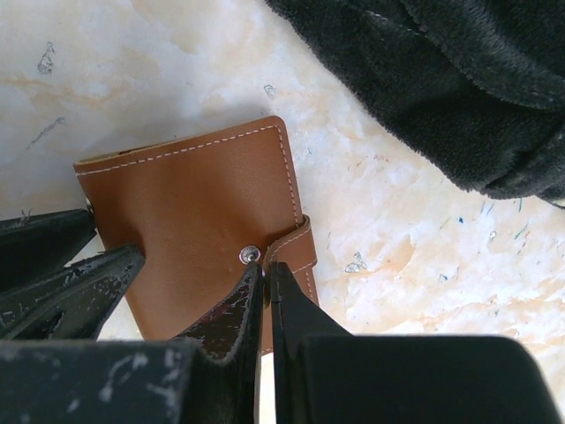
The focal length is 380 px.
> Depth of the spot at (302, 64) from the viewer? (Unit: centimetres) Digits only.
15
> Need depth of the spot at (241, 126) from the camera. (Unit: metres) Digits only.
0.14
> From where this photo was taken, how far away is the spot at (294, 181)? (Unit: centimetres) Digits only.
15
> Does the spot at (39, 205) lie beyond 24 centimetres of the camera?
No.
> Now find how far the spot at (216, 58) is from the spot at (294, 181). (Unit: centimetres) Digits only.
6
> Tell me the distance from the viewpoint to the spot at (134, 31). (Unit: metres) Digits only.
0.13
